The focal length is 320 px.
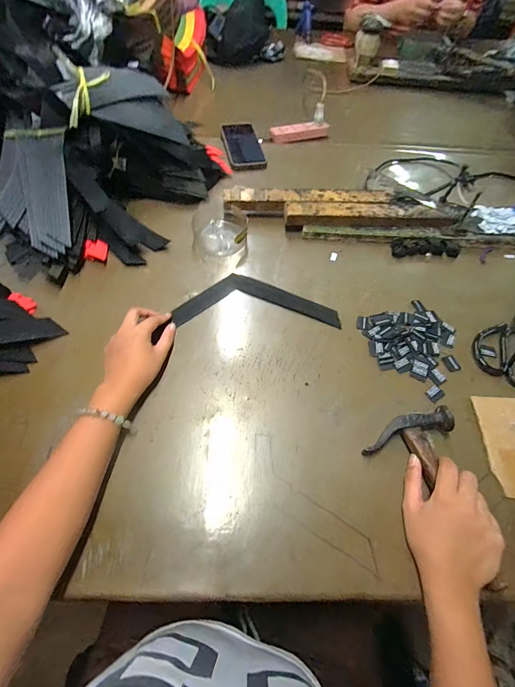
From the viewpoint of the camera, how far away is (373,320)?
1.670 ft

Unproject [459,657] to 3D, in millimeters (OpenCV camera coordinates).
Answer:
(184, 287, 290)

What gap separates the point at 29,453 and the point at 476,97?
1479mm

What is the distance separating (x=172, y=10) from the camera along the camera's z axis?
909mm

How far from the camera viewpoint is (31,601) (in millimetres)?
272

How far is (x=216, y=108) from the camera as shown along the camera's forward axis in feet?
3.013

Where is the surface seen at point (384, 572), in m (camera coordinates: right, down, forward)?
(0.138, 0.249, 0.345)

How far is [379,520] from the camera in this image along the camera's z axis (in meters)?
0.367

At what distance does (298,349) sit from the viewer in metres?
0.480

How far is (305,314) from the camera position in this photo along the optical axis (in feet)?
1.679

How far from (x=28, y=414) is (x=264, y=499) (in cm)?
32.9

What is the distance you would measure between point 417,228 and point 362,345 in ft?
0.942

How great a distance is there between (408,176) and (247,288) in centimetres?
47.5

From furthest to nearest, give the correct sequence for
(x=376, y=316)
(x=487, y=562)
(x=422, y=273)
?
(x=422, y=273) > (x=376, y=316) > (x=487, y=562)

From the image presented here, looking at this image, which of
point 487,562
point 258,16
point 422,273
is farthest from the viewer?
point 258,16

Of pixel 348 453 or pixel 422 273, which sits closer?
pixel 348 453

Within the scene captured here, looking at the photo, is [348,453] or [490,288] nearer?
[348,453]

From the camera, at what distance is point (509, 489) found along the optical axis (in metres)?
0.391

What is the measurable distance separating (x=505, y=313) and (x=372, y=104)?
2.714ft

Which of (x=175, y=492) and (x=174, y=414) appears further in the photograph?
(x=174, y=414)

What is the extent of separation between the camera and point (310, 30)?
45.98 inches

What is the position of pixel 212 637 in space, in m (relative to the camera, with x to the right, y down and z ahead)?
(-0.050, 0.331, 0.358)

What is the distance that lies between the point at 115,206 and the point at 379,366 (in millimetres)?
526
